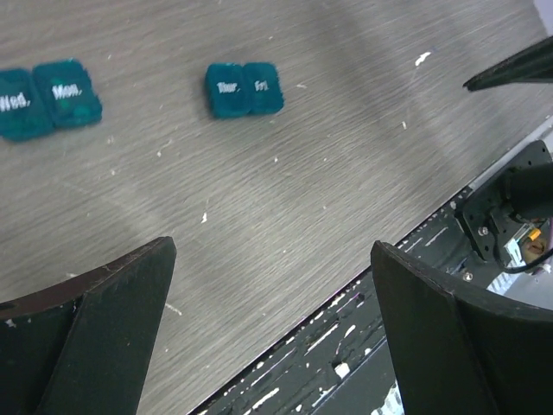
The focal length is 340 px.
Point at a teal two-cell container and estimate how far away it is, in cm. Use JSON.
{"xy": [64, 84], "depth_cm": 20.9}
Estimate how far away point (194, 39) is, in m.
0.273
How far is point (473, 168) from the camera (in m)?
0.396
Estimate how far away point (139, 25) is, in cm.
25.6
